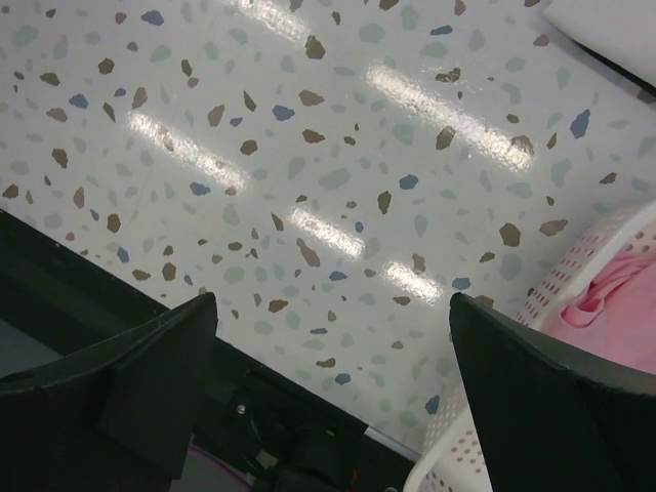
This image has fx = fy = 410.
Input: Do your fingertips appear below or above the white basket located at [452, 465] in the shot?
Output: above
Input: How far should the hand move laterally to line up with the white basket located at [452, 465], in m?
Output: right: 0.11 metres
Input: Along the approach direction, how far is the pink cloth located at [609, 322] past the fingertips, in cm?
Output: approx. 7 centimetres
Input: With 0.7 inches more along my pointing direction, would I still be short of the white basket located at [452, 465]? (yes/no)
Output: no
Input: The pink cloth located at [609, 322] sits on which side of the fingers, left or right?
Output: right
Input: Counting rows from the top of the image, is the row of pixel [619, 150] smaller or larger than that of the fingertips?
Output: smaller
